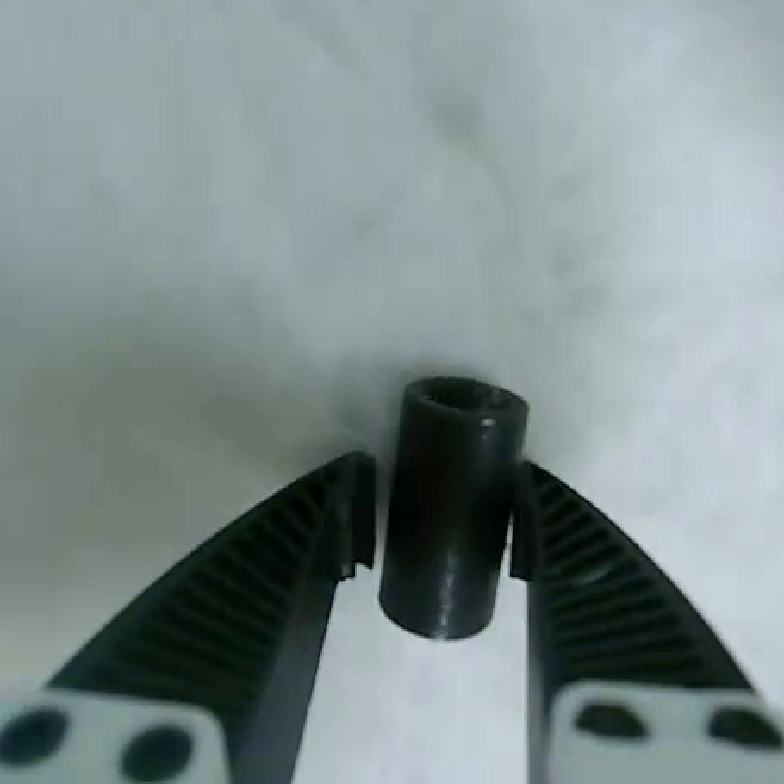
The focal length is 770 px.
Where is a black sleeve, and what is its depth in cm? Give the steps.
Position in the image: (450, 505)
Edges: (435, 638), (469, 379)
Span in the image = √((469 - 435)² + (638 - 379)²) = 261 px
Actual span ≈ 4.1 cm
Distance from the camera = focal length · actual span / span in the image = 770 · 4.1 / 261 = 12.1 cm
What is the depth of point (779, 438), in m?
0.119
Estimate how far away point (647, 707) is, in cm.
7.7
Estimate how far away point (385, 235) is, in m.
0.110
